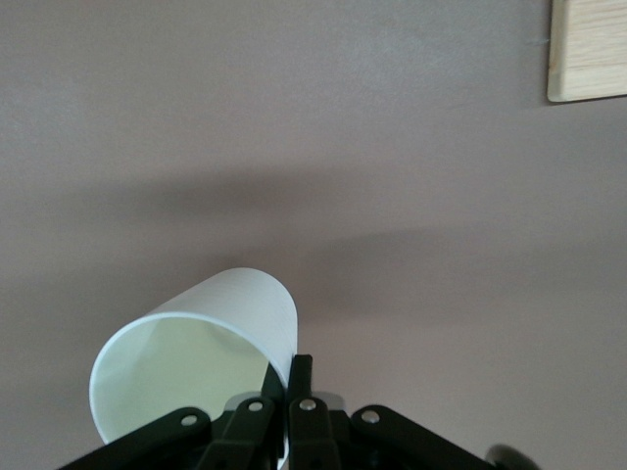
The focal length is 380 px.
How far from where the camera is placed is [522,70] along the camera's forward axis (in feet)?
0.768

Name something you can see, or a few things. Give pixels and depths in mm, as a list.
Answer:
- cup [196,342]: 201 mm

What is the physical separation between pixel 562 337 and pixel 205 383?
0.262 m

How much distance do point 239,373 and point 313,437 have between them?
0.398 ft

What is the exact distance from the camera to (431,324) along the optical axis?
0.284 metres

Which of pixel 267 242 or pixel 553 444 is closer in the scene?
pixel 267 242

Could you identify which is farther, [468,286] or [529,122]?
[468,286]

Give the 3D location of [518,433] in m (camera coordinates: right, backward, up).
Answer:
(0.169, -0.312, -0.164)

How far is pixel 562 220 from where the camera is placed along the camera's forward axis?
0.855 feet

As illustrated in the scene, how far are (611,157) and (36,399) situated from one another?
46.5 centimetres

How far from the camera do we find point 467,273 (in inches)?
10.72

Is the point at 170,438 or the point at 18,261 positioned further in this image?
the point at 18,261

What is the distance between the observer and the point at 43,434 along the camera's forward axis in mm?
316

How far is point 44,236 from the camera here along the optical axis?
0.267 m

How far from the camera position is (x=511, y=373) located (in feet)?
0.971

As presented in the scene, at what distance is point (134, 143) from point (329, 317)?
181mm

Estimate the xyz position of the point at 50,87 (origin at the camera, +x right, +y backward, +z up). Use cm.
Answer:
(-16.9, -23.9, 9.5)

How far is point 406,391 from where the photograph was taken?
0.301 meters
